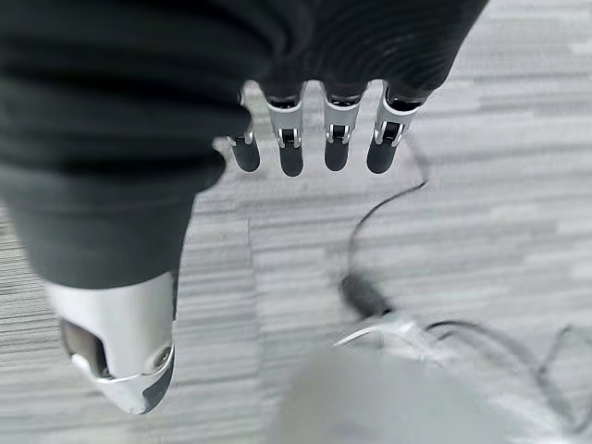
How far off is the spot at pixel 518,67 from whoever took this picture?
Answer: 63.1 cm
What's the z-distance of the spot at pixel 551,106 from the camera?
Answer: 61.3 cm
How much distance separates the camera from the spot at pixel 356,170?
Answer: 63.6 cm
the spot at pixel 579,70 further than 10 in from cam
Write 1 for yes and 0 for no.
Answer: 1
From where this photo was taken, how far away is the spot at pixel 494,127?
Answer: 61.9 cm
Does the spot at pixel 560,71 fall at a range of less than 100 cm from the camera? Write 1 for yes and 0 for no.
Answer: 1
